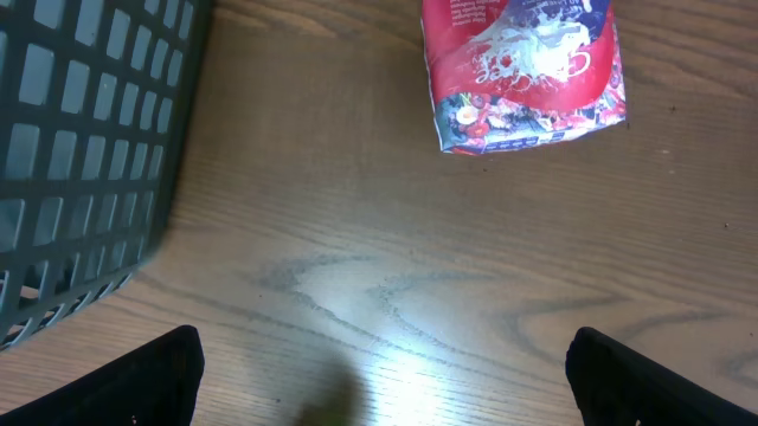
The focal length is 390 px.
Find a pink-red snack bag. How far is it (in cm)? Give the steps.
Location: (525, 57)
Edges: (429, 79), (620, 57)
Size in pixels = sqrt((620 - 429)**2 + (79 - 57)**2) = 192 px
Physical size ~ 13.5 cm
Distance = focal length * physical size / size in pixels = 390 * 13.5 / 192 = 27.4 cm
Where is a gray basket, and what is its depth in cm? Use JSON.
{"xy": [101, 55], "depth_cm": 21.0}
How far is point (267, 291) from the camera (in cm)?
34.8
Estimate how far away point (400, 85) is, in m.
0.33
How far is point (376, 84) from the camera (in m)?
0.33
